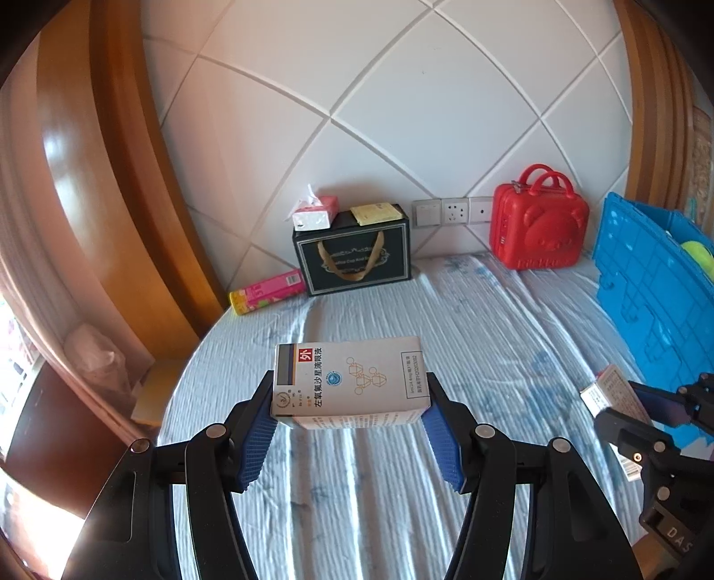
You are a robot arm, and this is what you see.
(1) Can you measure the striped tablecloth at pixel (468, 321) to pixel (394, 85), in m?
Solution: The distance is about 0.587 m.
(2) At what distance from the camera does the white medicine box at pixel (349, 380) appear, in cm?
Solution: The white medicine box at pixel (349, 380) sits about 10.0 cm away.
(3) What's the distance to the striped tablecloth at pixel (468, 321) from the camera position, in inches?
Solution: 22.7 in from the camera.
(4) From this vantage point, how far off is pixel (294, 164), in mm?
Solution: 622 mm or so.
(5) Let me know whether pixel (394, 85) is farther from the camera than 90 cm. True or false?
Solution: false
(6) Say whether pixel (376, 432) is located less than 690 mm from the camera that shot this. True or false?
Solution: true
